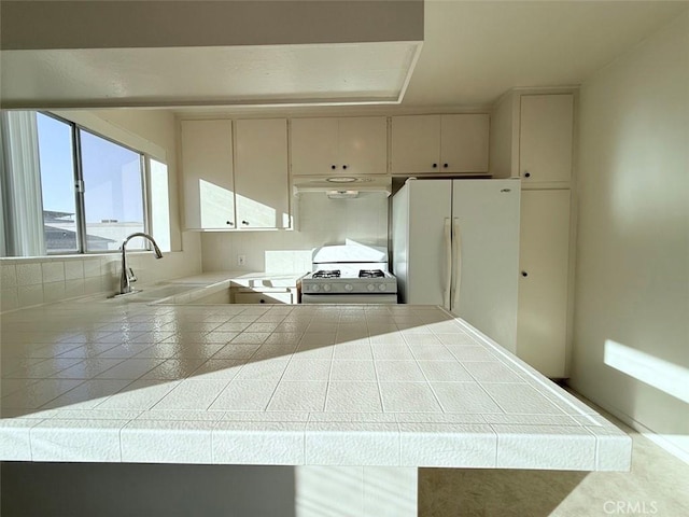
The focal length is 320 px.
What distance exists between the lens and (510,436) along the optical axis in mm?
466

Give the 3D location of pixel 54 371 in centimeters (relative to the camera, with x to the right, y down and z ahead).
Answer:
(-62, 24, 67)

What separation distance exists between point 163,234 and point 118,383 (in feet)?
7.52

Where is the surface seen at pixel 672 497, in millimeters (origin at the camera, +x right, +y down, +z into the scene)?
(1634, 1189, 1573)

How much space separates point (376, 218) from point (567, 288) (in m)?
1.70

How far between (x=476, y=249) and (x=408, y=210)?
576mm

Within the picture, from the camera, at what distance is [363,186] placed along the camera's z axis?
256 centimetres

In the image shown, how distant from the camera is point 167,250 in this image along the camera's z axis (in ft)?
8.50

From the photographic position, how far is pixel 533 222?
2.55 meters

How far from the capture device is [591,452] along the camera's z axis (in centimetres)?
47

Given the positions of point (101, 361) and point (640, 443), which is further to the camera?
point (640, 443)

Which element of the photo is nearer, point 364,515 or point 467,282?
point 364,515

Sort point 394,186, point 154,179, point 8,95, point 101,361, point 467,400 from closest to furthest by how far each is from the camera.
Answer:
point 467,400
point 101,361
point 8,95
point 154,179
point 394,186

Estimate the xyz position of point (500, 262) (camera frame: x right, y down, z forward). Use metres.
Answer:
(1.14, 0.03, 2.32)

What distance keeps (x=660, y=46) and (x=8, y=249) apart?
11.5ft

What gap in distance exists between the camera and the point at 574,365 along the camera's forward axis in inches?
101

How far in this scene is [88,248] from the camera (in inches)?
72.9

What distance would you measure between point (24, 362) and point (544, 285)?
3010mm

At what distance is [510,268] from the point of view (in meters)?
2.32

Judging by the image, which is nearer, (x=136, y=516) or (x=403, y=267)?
(x=136, y=516)

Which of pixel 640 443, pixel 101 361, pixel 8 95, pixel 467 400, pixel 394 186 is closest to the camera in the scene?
pixel 467 400

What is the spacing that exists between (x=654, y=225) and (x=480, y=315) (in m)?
1.12

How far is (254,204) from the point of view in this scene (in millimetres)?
2785
